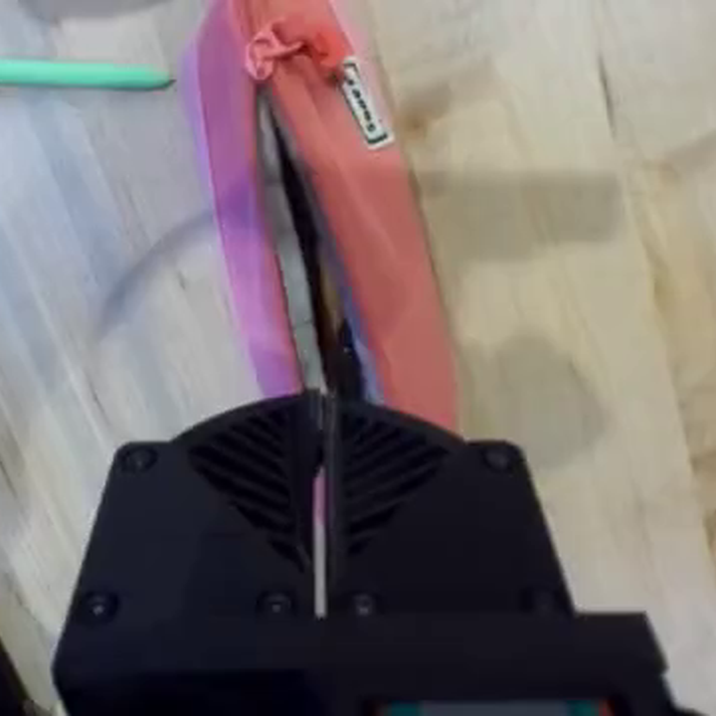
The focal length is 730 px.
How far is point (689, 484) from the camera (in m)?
0.368
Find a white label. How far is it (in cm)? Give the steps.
Position in the image: (355, 98)
Edges: (342, 62), (383, 147)
Apparent size = √((383 − 342)² + (147 − 62)²) = 94 px
Real size ≈ 3.2 cm
Distance from the camera = focal length × real size / apparent size = 730 × 3.2 / 94 = 24.9 cm
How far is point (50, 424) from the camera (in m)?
0.372
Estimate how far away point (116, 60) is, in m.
0.327
